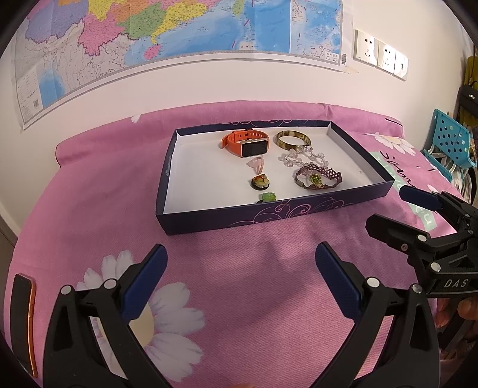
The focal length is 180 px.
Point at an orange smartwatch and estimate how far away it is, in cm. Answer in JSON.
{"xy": [244, 143], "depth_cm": 25.1}
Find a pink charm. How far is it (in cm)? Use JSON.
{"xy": [256, 163], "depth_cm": 24.5}
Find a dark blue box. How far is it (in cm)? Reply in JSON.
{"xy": [175, 214], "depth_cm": 15.3}
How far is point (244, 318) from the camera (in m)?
0.117
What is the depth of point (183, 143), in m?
0.292
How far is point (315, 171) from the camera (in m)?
0.237
